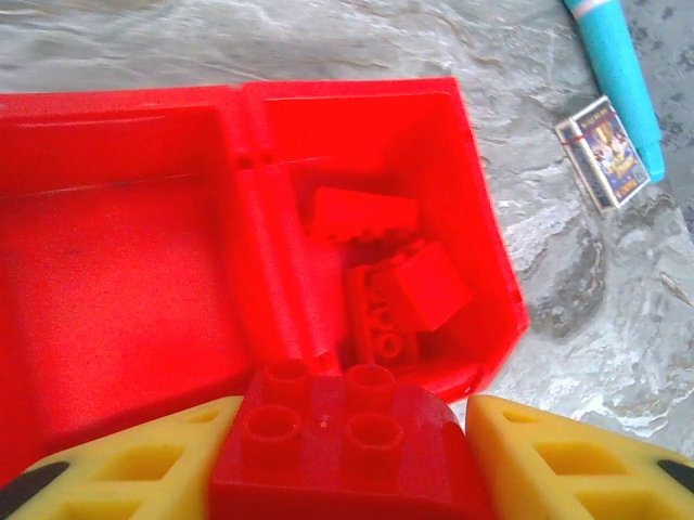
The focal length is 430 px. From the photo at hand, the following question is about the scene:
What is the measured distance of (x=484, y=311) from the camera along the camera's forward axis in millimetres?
239

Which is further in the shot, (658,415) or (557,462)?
(658,415)

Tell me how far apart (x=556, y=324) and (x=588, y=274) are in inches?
2.32

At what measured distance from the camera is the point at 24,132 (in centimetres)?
15.4

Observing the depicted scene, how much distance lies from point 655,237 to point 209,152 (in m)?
0.413

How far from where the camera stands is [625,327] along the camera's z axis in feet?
1.208

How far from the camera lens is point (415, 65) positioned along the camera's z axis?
321mm

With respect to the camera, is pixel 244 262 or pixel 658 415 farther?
pixel 658 415

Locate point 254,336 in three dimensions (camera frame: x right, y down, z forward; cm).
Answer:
(-5.0, 3.8, 21.6)

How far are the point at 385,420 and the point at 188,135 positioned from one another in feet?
0.546

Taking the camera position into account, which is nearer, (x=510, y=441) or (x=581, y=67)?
(x=510, y=441)

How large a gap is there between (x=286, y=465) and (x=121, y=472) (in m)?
0.027

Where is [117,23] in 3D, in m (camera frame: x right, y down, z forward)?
(-0.134, -0.136, 0.241)

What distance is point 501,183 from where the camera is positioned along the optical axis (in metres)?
0.337

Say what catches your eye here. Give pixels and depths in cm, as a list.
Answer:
- red tray [495, 270]: 22.5 cm
- red lego [345, 440]: 6.7 cm

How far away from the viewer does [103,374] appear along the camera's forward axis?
20.8 cm

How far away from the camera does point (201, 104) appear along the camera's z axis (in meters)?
0.172

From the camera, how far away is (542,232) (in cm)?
34.7
